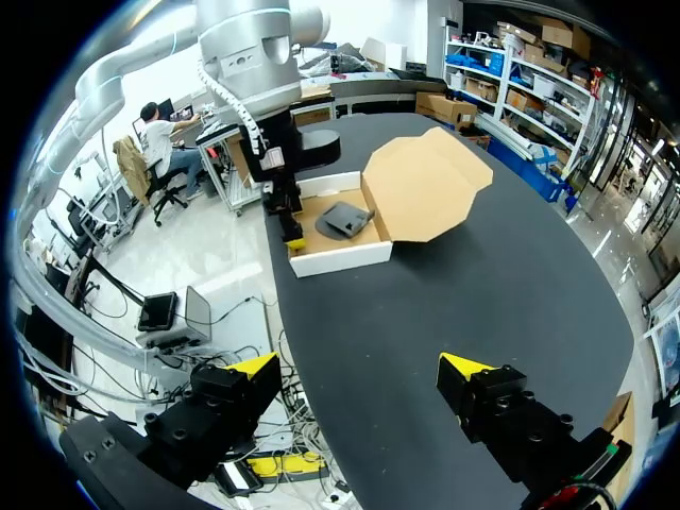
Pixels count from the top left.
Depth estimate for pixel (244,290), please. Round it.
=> 117cm.
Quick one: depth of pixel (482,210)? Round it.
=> 41cm.
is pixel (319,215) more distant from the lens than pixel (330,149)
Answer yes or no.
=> Yes.
